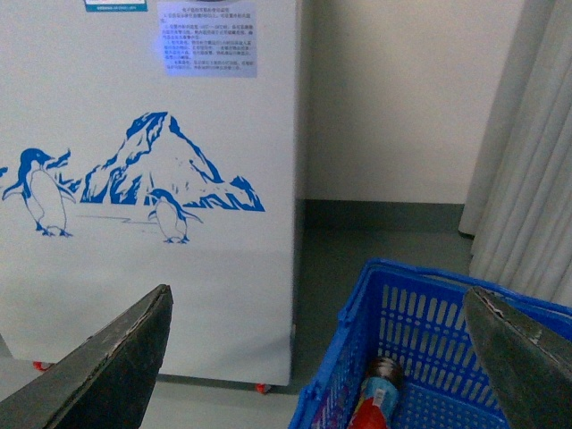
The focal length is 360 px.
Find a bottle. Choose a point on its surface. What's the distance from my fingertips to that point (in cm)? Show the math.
Where the fingertips would meet: at (314, 298), depth ≈ 10.0 cm
Bottle: at (380, 388), depth ≈ 58.1 cm
Ahead = object depth - fingertip depth = 58.1 - 10.0 = 48.1 cm
Right of the fingertips ≈ 14.6 cm
Down from the fingertips ≈ 25.6 cm
Straight-line distance = √(ahead² + right² + down²) = √(48.1² + 14.6² + 25.6²) = 56.4 cm
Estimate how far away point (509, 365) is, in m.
0.082
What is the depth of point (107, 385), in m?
0.071
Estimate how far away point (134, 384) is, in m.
0.081
